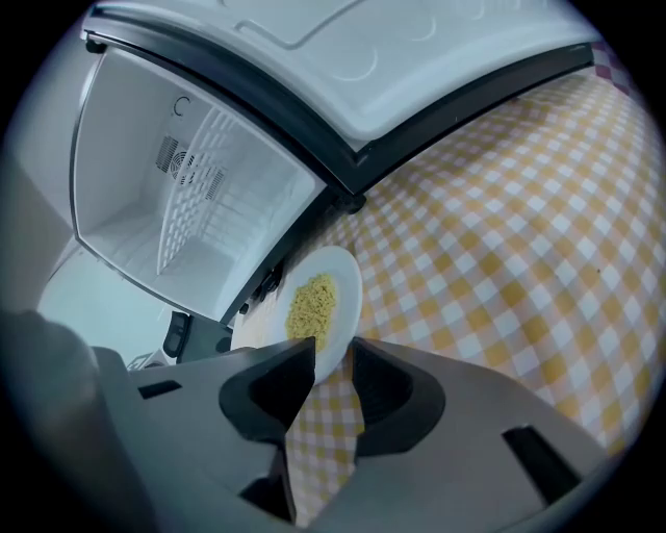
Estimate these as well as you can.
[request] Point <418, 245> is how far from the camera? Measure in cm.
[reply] 10.6 cm
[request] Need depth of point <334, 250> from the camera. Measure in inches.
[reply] 6.5 in
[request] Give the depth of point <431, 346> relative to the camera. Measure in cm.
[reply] 7.3 cm
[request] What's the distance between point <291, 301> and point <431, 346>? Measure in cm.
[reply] 15.8 cm
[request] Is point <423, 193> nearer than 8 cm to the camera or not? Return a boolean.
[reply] false
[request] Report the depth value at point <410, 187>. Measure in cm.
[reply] 13.4 cm
